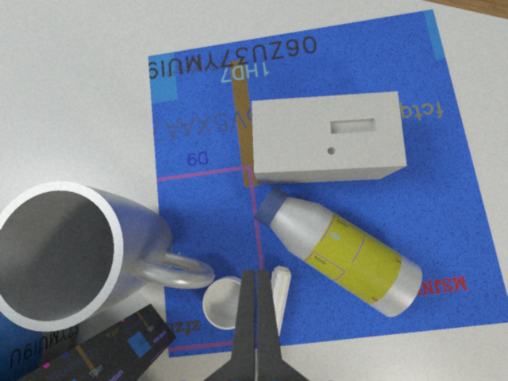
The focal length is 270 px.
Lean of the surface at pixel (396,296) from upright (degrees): 71
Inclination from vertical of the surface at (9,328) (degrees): 0
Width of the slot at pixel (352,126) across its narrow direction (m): 0.009
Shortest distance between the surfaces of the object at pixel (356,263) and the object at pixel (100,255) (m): 0.047
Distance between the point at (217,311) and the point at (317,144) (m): 0.151
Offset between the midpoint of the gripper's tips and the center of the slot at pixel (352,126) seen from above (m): 0.113
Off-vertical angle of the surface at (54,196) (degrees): 1
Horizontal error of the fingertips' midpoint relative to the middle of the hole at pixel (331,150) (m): 0.090
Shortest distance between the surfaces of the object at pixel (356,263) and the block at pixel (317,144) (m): 0.005
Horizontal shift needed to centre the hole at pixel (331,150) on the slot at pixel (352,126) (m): 0.023
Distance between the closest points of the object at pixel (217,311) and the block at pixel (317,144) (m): 0.078
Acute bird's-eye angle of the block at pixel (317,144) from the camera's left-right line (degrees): 2
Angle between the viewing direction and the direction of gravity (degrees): 10
